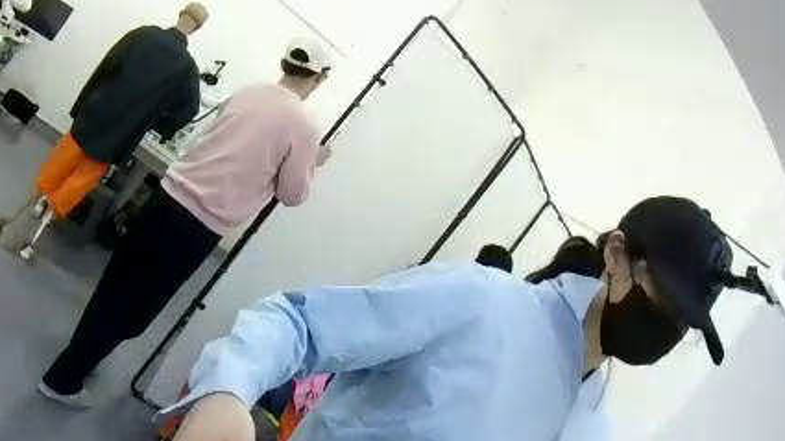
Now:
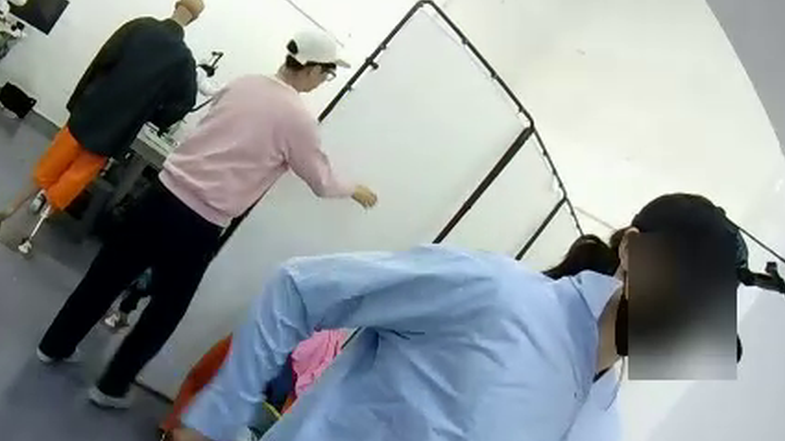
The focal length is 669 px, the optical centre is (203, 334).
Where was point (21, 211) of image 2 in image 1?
[22, 216]
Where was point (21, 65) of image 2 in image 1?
[24, 71]
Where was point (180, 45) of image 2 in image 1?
[183, 53]
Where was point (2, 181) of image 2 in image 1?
[5, 186]
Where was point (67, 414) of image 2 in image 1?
[66, 419]
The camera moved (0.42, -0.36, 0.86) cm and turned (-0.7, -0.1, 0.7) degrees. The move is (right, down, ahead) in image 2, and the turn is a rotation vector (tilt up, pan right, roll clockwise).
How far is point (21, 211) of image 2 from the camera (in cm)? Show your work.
Same point in image 1: (22, 216)
Lens distortion: small
Without the rotation = (22, 216) rotated by (0.7, 0.1, -0.7) degrees = (21, 210)
Shift in y = 210 - 211 = -1 px, too small to triangulate
Depth by eye ~ 386.2 cm
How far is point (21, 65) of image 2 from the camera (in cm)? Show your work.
Same point in image 1: (24, 71)
Lens distortion: too large to triangulate
Depth by eye ~ 571.2 cm
